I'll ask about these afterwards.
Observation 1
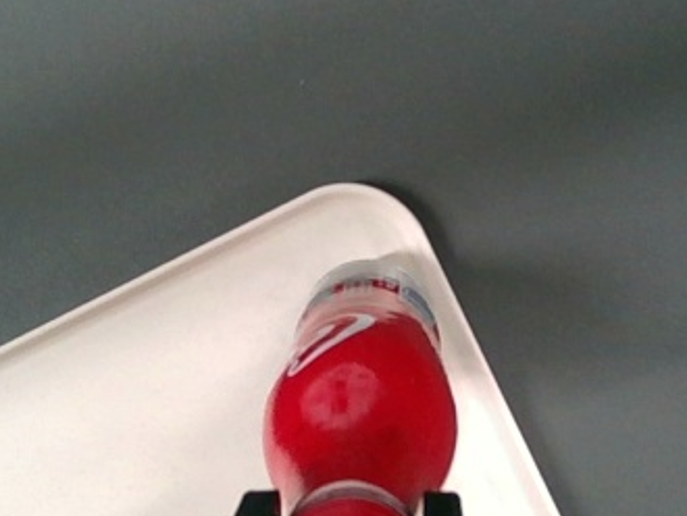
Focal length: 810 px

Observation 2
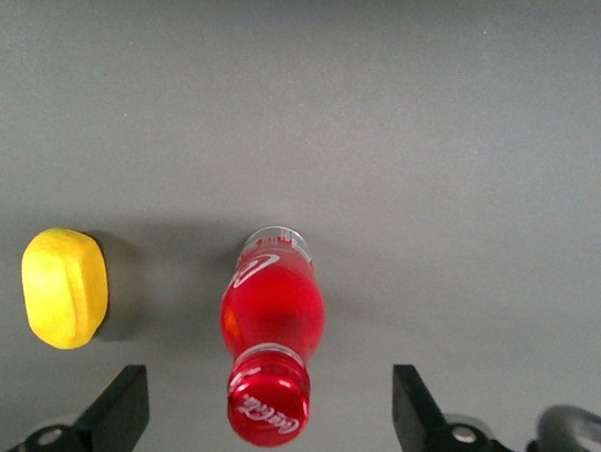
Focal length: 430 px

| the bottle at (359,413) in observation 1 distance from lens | 18 cm |
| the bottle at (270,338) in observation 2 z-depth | 16 cm |
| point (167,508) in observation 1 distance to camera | 35 cm |
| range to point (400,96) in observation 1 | 32 cm |
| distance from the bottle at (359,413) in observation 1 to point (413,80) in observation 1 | 18 cm |
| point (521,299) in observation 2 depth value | 32 cm |
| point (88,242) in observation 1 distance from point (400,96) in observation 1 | 14 cm |
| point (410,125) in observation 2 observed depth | 29 cm |
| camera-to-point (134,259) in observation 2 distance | 30 cm |
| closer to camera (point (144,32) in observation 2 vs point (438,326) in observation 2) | point (144,32) in observation 2 |
